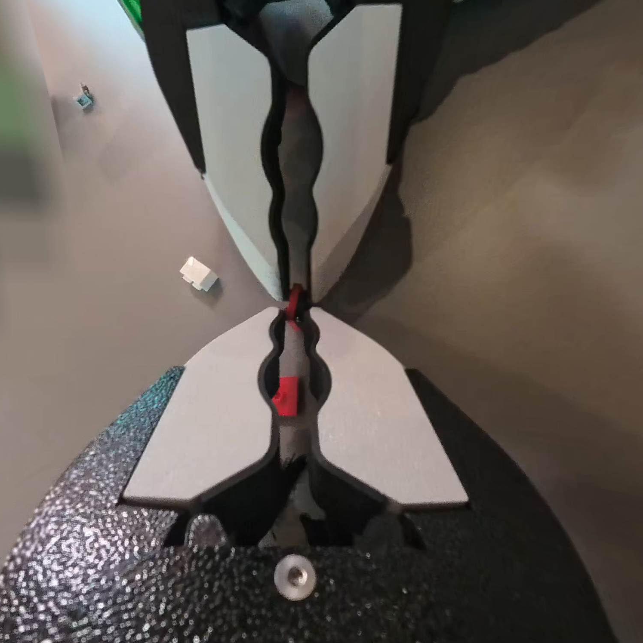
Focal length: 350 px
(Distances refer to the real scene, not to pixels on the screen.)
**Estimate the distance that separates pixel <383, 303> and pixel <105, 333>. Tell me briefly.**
Around 15.0 centimetres.

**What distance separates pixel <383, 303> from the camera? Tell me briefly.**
Roughly 15.1 centimetres from the viewpoint.

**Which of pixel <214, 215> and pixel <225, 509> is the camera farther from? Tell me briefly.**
Looks like pixel <214, 215>.

